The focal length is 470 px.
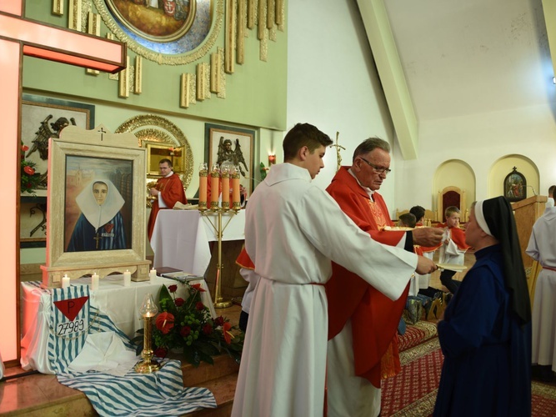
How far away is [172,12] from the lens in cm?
926

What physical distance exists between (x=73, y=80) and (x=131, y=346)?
595 centimetres

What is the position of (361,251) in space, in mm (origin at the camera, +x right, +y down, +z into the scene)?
(388, 200, 2185)

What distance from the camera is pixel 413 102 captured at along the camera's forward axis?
15.1 metres

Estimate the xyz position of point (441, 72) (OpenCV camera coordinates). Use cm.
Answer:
(481, -399, 1385)

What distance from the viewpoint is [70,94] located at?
790cm

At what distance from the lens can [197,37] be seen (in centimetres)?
957

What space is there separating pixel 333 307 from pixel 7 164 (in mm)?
2282

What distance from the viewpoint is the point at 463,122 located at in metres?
14.4

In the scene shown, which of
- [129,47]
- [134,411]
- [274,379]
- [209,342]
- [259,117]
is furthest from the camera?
[259,117]

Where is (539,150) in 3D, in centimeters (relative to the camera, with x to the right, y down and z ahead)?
(722, -160, 1301)

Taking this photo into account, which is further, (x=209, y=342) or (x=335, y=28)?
(x=335, y=28)

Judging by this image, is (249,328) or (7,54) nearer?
(249,328)

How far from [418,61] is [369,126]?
2362 millimetres

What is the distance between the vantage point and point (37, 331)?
10.2ft

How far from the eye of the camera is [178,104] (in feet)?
30.2

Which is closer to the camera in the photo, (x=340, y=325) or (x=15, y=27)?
(x=340, y=325)

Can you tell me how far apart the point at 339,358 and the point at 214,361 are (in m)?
1.22

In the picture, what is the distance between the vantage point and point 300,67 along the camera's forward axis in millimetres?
12418

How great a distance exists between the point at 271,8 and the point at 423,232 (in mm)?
9719

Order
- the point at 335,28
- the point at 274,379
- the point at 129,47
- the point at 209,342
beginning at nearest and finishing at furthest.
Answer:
the point at 274,379
the point at 209,342
the point at 129,47
the point at 335,28

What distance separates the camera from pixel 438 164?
1497 cm

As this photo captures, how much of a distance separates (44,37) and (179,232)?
289cm
